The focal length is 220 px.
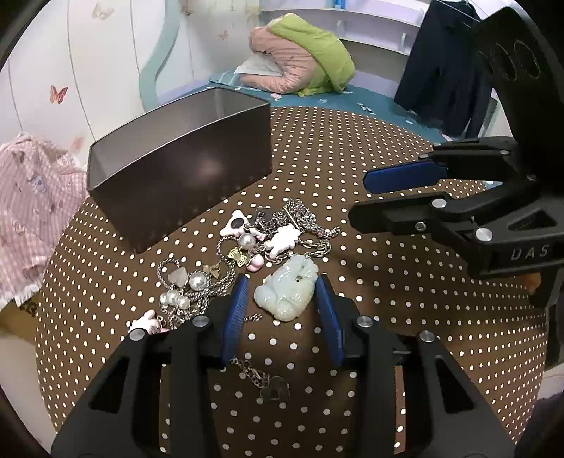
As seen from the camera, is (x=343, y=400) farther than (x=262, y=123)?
No

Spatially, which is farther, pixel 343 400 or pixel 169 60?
pixel 169 60

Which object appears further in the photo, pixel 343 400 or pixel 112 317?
pixel 112 317

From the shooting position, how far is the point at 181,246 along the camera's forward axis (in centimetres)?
14.6

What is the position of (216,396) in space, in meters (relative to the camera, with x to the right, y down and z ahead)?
(-0.035, 0.091, 0.085)

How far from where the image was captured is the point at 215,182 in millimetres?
156

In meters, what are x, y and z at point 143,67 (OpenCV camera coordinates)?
(-0.833, -0.959, 0.831)

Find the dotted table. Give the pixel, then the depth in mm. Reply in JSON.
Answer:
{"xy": [405, 299], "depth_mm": 120}

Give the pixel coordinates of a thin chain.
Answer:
[253, 373]

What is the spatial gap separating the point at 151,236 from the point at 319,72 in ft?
4.189

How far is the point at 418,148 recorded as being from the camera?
9.53 inches

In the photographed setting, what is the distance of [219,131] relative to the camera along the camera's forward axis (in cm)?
13.0

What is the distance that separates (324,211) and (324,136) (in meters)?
0.124

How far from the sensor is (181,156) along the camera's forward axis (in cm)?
12.1

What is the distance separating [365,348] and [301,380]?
54 millimetres

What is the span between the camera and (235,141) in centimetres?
14.5

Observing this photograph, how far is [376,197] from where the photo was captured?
177 millimetres

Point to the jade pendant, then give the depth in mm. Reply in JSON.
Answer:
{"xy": [287, 292], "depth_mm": 116}

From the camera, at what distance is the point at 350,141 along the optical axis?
23.7cm

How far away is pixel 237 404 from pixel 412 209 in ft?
0.437
